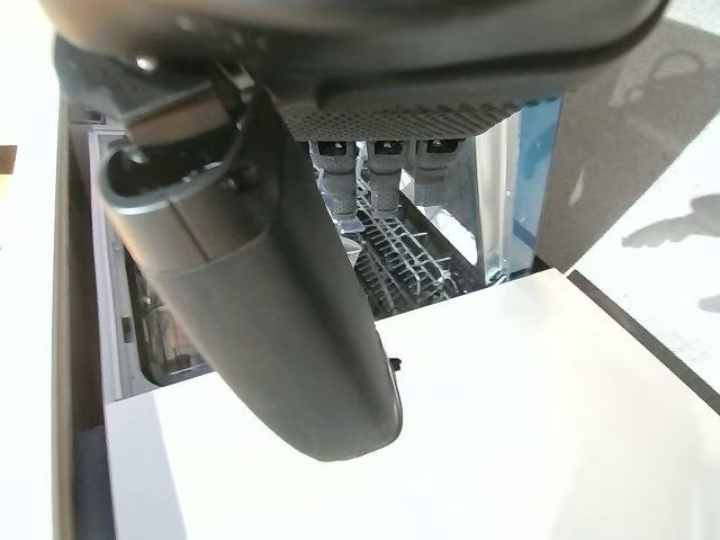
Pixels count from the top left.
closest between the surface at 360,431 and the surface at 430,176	surface at 360,431
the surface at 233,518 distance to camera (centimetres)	26
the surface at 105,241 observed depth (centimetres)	42
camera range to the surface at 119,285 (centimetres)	39
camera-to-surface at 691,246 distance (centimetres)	49
